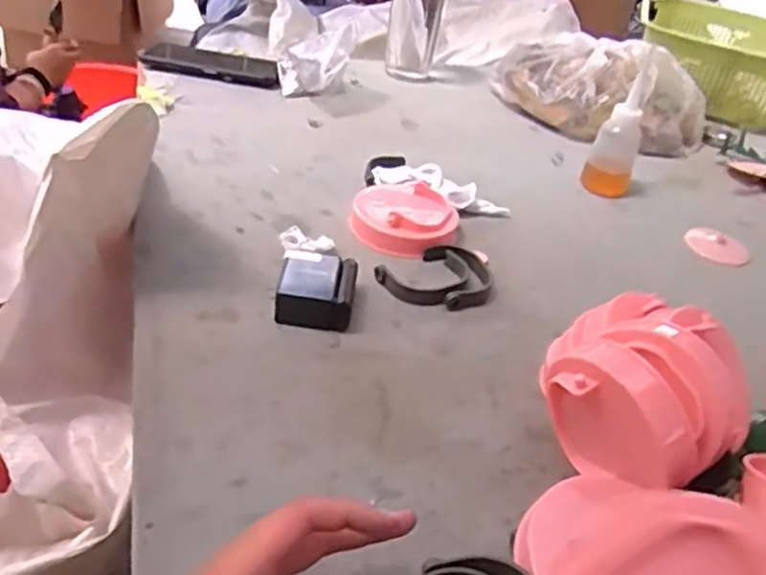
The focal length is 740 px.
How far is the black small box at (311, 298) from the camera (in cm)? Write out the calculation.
Edge pixels: (275, 293), (354, 293)
Actual size ~ 5.9 cm
Size in pixels = 354 - 275 = 79 px
Distance from the camera = focal length * actual size / size in pixels = 740 * 5.9 / 79 = 55.3 cm
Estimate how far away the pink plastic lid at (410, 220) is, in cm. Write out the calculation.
Edge pixels: (349, 220), (459, 220)
Actual size ~ 9.7 cm
Size in pixels = 459 - 349 = 110 px
Distance from the camera = focal length * actual size / size in pixels = 740 * 9.7 / 110 = 65.3 cm
